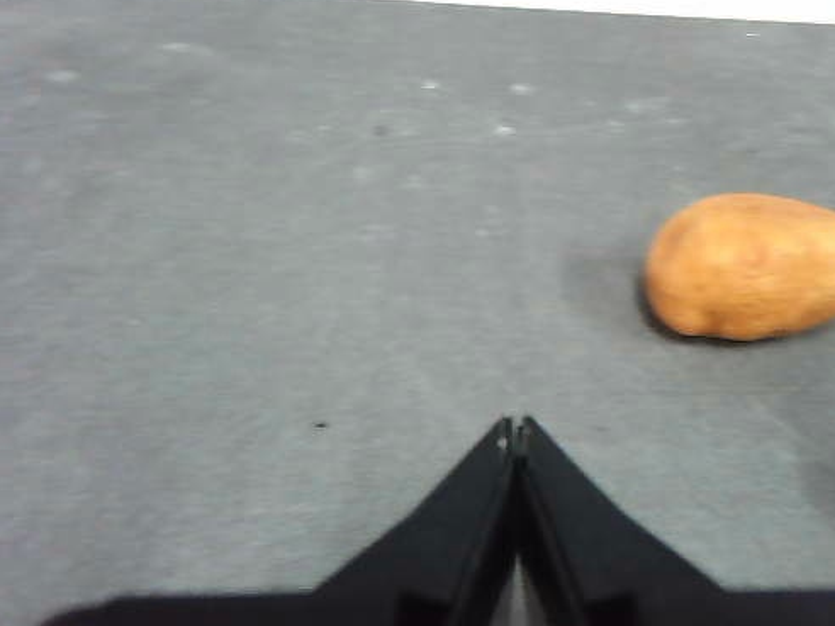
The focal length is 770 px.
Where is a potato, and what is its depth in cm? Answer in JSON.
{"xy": [745, 265], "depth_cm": 29.6}
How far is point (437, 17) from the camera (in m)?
0.660
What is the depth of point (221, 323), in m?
0.318
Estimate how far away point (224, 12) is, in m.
0.630
